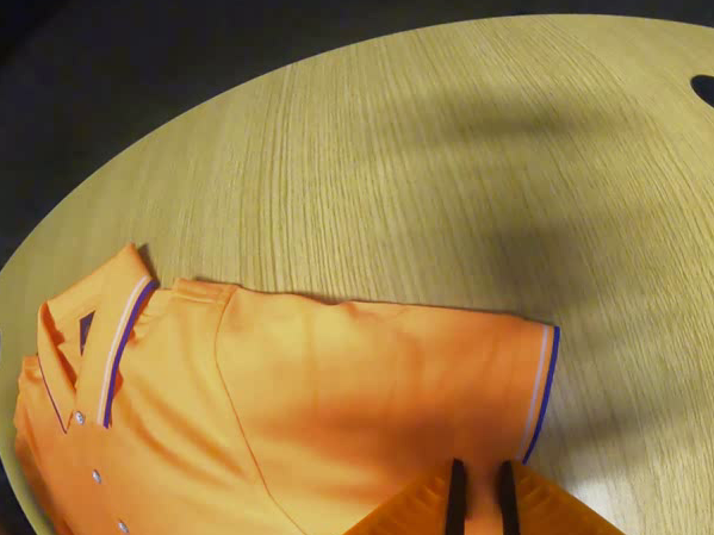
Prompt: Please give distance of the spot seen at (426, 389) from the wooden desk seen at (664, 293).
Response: 107 millimeters

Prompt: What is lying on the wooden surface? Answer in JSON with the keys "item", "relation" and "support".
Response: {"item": "orange collared shirt", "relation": "on", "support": "wooden table"}

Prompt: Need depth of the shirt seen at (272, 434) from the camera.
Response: 149 millimeters

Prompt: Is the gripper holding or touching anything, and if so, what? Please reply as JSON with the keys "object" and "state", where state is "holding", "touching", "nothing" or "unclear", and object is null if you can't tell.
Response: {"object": null, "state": "unclear"}

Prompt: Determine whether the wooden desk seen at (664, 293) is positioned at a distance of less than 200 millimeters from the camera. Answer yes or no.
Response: yes

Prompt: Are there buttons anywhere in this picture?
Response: Yes, there are a few small buttons in view.

